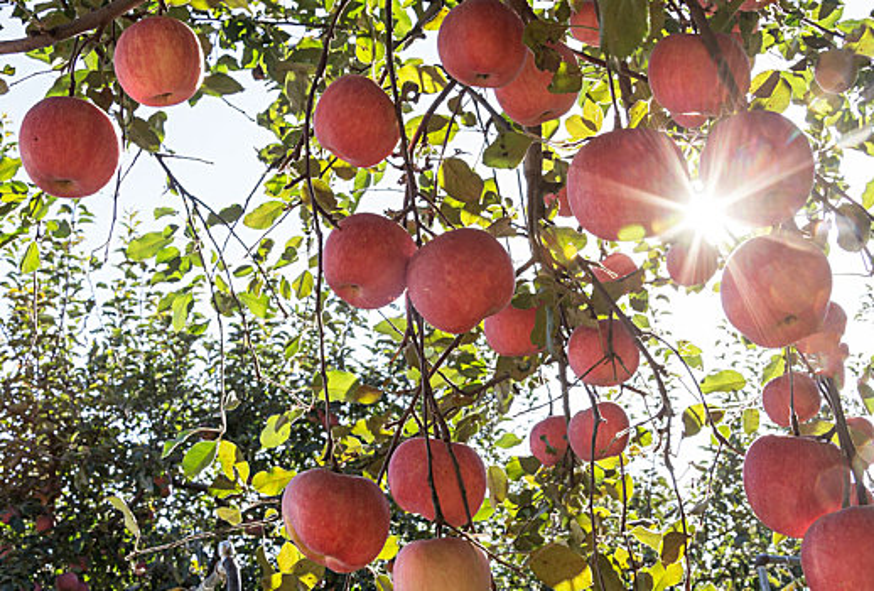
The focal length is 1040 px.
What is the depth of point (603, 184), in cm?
74.4
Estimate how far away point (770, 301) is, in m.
0.753
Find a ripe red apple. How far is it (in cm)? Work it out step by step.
Position in the image: (628, 184)
Opposite edges: (567, 200), (685, 169)
Size in the image = sqrt((685 - 567)^2 + (200 - 169)^2) = 122 px
Real size: about 8.7 cm
Distance = focal length * real size / size in the image = 1040 * 8.7 / 122 = 74.2 cm
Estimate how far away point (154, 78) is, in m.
0.899
